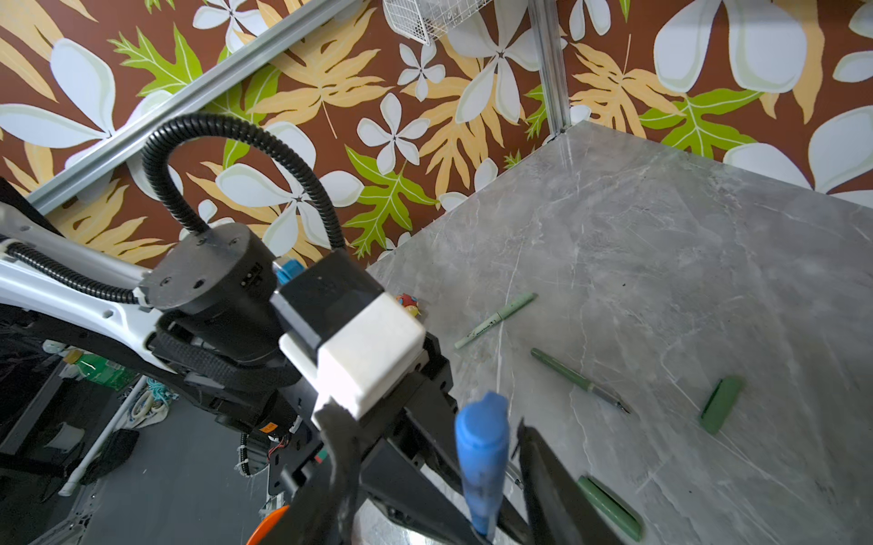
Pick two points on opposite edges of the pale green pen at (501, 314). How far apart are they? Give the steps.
True span ≈ 14.1 cm
Endpoints: (455, 346), (534, 293)
Span in the image = √((534 - 455)² + (346 - 293)²) = 95 px
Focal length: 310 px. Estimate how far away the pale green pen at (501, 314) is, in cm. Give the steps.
Distance = focal length × true span / span in the image = 310 × 14.1 / 95 = 46.0 cm
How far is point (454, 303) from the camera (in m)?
0.529
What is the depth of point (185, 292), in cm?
15.2
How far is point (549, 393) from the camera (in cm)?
37.5
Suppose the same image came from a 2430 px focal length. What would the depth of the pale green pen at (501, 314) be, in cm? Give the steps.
Distance = focal length × true span / span in the image = 2430 × 14.1 / 95 = 360.7 cm
